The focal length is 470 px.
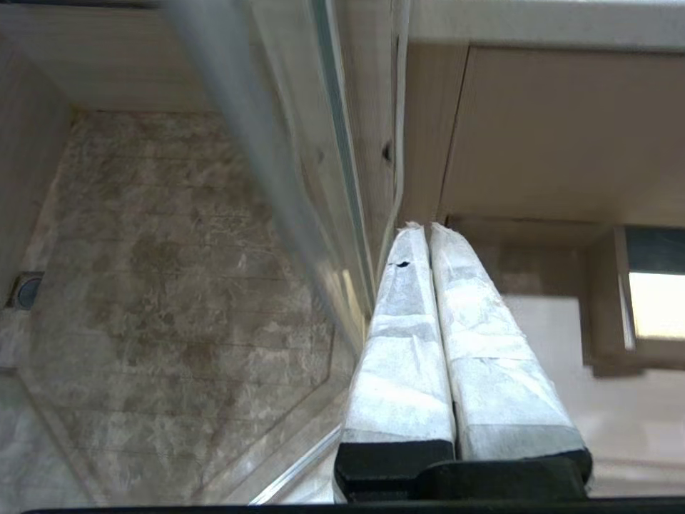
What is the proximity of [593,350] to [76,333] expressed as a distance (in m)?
0.965

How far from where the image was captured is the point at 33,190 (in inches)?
42.06

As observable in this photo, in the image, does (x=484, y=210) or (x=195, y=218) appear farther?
(x=195, y=218)

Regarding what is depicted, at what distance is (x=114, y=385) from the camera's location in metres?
0.934

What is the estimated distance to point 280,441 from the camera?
0.881 m

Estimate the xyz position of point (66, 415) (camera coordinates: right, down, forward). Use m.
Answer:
(-0.521, 0.300, 0.922)

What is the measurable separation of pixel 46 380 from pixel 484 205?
892 mm

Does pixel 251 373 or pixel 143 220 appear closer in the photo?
pixel 251 373

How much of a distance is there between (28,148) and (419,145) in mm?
953

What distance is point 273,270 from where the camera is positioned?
100.2 centimetres

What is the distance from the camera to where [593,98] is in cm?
37.8

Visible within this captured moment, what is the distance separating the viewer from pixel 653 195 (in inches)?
20.49

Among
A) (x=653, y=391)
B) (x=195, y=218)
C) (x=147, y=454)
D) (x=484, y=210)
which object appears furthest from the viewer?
(x=195, y=218)

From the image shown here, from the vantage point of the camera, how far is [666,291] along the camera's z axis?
0.756 metres

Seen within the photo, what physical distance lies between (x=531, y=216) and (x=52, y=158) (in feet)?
3.454

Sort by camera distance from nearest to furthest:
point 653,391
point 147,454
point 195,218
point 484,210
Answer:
point 484,210 < point 653,391 < point 147,454 < point 195,218

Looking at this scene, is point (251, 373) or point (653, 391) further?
point (251, 373)

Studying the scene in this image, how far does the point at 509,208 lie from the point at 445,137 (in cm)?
18.9

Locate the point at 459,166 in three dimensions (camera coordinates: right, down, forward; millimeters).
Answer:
(130, -100, 503)

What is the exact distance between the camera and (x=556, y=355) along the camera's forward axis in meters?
0.712

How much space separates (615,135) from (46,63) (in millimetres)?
1119

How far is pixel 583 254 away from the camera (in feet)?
2.399

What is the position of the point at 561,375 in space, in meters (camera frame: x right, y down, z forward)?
(0.347, 0.188, 0.702)
